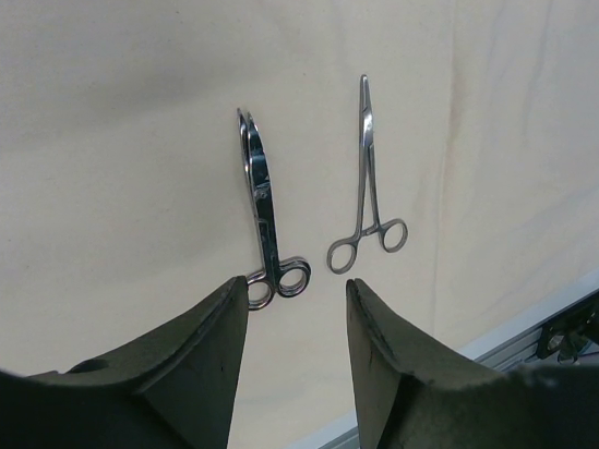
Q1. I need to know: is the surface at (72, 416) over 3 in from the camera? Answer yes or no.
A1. no

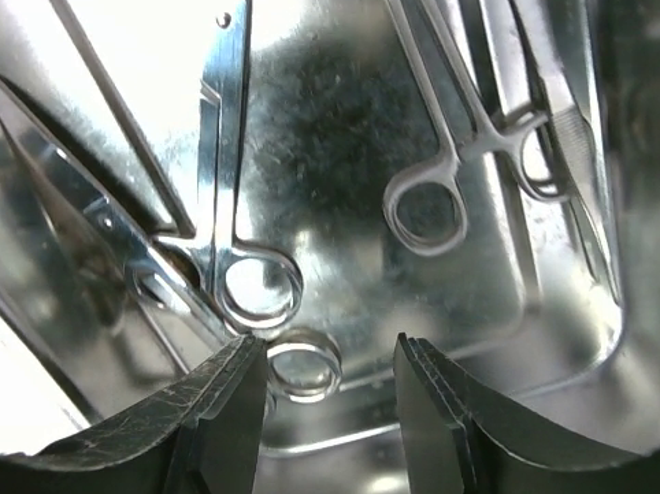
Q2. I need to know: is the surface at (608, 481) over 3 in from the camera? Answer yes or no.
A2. no

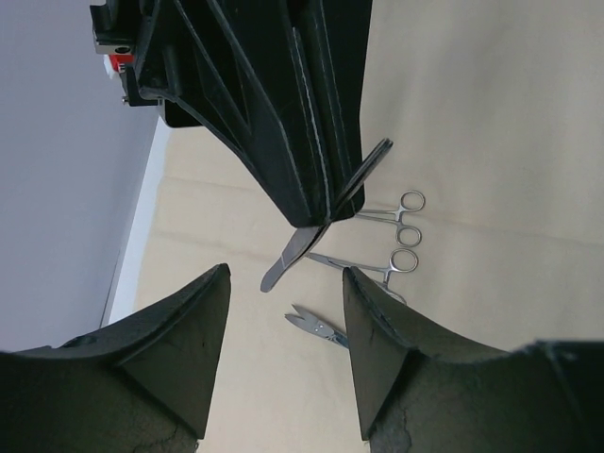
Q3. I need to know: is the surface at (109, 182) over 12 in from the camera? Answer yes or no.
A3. yes

